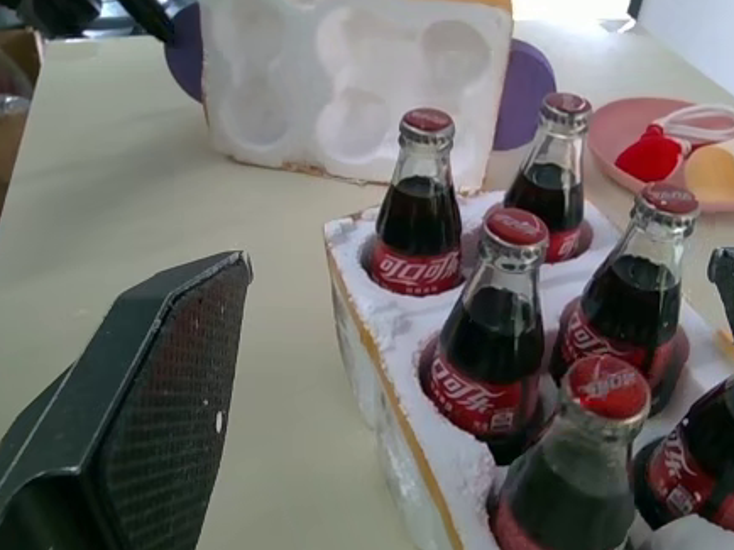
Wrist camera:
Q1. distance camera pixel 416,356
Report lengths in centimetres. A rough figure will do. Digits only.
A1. 32

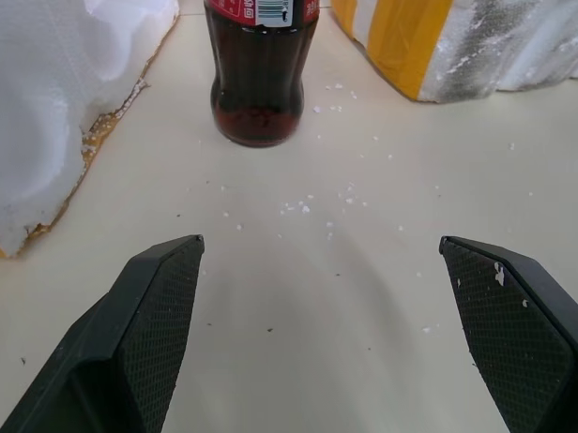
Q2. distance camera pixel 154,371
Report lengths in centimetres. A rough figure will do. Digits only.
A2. 7

